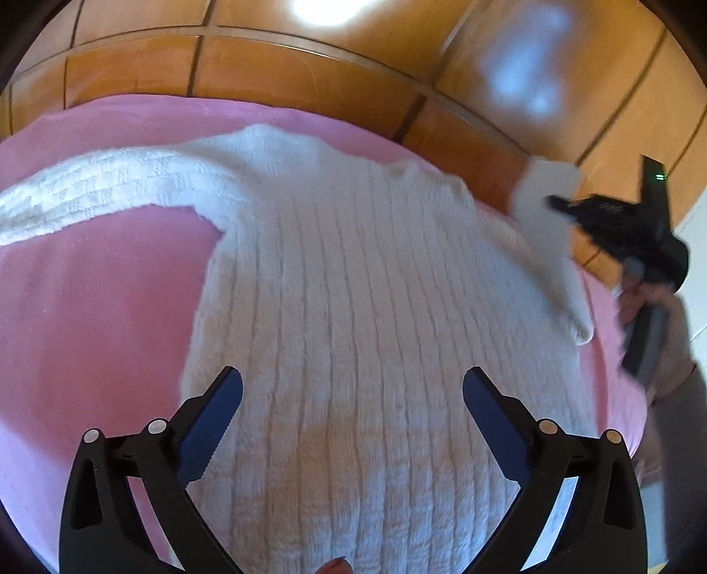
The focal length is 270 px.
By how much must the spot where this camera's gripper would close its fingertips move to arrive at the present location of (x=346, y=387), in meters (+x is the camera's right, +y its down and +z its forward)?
(-0.004, 0.020, 0.018)

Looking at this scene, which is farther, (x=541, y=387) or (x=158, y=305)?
(x=541, y=387)

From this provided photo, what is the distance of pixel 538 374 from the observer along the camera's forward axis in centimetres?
21.8

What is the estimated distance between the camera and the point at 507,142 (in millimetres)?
377

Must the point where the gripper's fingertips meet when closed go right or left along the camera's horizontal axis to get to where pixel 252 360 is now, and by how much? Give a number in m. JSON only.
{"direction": "left", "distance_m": 0.054}

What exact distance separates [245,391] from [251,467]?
40mm

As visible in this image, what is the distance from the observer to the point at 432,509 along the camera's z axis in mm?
116

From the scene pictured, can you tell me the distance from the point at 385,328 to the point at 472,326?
87 millimetres

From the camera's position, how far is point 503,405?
0.234 feet

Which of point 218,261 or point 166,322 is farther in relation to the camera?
point 218,261

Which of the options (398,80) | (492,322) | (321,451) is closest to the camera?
(321,451)

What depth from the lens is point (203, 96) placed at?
0.310m

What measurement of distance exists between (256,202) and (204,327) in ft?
0.371

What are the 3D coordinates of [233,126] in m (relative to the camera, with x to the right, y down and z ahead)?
(-0.144, -0.198, 0.257)

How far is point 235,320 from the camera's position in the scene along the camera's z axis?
0.476 feet

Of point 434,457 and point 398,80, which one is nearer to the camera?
point 434,457

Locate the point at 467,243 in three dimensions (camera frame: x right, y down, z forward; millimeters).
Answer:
(134, -57, 292)

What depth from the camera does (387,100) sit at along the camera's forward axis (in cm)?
34.4

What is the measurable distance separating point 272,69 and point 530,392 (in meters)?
0.530

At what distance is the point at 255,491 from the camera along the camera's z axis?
9.5 cm

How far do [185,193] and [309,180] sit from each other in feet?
0.391

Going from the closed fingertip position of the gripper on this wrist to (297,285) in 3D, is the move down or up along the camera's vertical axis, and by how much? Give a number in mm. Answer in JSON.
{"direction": "up", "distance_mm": 39}

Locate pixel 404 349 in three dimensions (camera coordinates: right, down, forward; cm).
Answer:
(3.5, 4.0, 18.0)

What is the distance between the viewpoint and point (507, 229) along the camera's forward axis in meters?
0.383

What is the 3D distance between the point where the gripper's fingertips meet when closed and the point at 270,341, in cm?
5.0

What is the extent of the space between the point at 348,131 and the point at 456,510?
1.438ft

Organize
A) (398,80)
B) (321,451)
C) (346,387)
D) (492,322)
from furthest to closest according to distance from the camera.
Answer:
(398,80) → (492,322) → (346,387) → (321,451)
